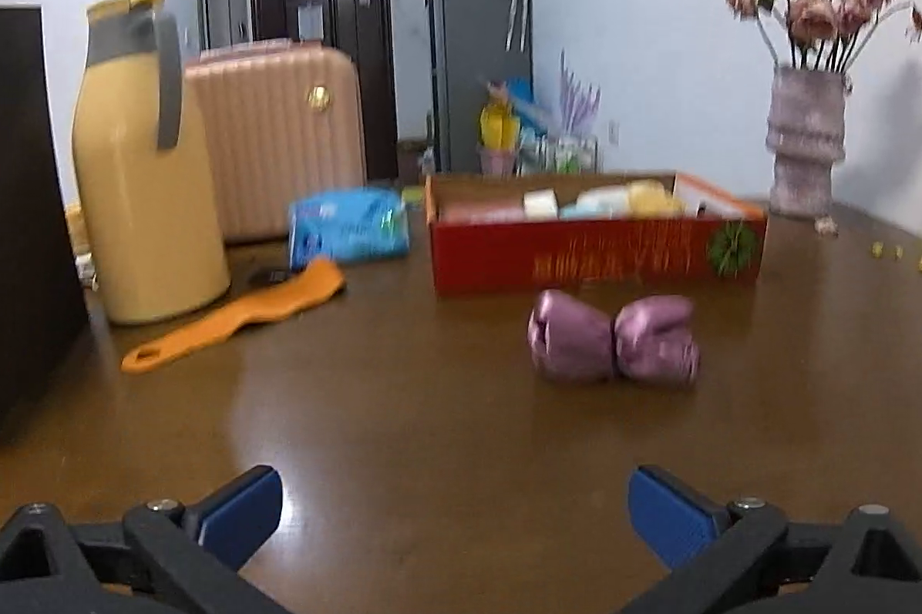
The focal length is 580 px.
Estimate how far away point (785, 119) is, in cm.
73.7
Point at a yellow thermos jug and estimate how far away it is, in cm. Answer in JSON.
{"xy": [141, 144], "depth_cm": 42.6}
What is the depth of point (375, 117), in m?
4.638
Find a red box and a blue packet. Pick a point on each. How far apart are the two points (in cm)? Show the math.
Red box: at (723, 241), depth ≈ 49.9 cm
Blue packet: at (355, 224), depth ≈ 60.2 cm
Gap across the image ≈ 36.1 cm
Depth gap = 60.2 - 49.9 = 10.3 cm
Total distance = sqrt(gap across the image^2 + depth gap^2) = sqrt(36.1^2 + 10.3^2) = 37.5 cm
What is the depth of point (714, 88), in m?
1.338
